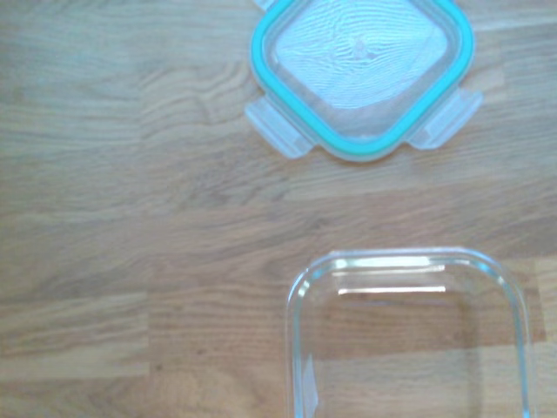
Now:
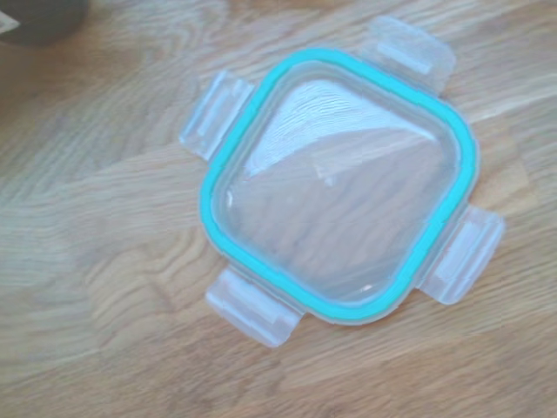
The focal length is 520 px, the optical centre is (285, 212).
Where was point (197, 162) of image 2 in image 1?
[254, 11]
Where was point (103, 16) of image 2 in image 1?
out of view
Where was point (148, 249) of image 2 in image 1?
[198, 71]
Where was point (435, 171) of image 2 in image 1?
[440, 61]
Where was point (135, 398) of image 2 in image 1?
[163, 183]
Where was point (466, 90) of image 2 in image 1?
[477, 7]
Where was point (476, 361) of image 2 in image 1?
[436, 203]
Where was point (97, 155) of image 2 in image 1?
out of view
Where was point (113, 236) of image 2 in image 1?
[171, 55]
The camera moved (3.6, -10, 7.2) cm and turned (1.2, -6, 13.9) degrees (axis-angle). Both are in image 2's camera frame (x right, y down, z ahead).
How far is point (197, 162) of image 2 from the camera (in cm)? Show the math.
In image 1: (254, 11)
Lens distortion: small
With the camera's turn undone = (254, 11) rotated by (-1.2, 6, -13.9) degrees = (263, 31)
Shift in y = 31 - 162 = -131 px
Pixels from centre = 31 - 212 = -181 px
Depth = (focal length · move down - pixels from centre · move ahead) / shift = (520 · (-10) - (-181) · 7.2) / (-131) = (-5200 - (-1303.2)) / (-131) = -3896.8 / (-131) = 29.7 cm
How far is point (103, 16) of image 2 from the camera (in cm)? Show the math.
In image 1: out of view, so can't triangulate
Depth by eye ≈ 33.3 cm
